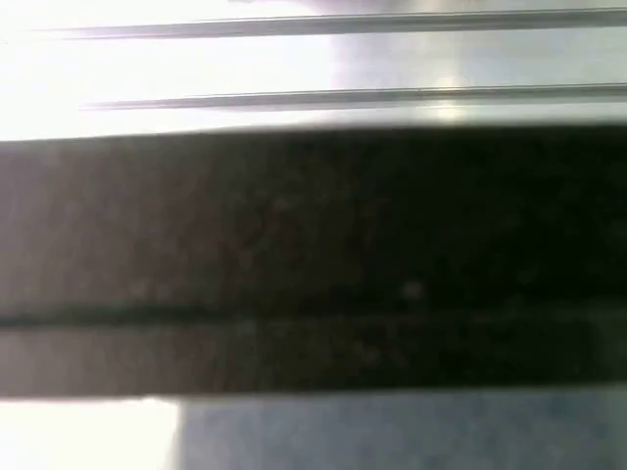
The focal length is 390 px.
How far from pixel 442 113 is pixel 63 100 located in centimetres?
19.4

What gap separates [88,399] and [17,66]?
16.9 centimetres

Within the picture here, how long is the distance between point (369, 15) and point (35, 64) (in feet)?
0.564

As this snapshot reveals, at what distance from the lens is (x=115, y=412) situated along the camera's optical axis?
0.520 ft

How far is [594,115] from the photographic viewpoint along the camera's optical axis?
0.650 ft

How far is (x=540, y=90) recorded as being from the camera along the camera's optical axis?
199mm

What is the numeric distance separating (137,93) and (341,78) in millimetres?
104

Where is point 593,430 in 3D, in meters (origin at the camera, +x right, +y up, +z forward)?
(0.118, -0.080, 0.161)

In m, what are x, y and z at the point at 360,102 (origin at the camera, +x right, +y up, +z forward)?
(0.025, 0.070, 0.198)

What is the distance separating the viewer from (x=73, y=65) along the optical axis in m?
0.196

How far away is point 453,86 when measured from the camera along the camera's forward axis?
198 millimetres

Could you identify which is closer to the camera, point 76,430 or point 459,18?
point 76,430

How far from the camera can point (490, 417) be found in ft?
0.530

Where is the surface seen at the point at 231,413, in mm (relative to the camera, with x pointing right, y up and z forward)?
(-32, -71, 157)

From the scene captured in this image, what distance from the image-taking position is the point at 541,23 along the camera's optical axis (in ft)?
0.649

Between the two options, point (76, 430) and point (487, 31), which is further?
point (487, 31)

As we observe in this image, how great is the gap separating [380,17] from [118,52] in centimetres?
13.5

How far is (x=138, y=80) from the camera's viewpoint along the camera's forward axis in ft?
0.644

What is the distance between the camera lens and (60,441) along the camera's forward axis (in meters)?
0.160

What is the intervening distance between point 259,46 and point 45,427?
7.85 inches
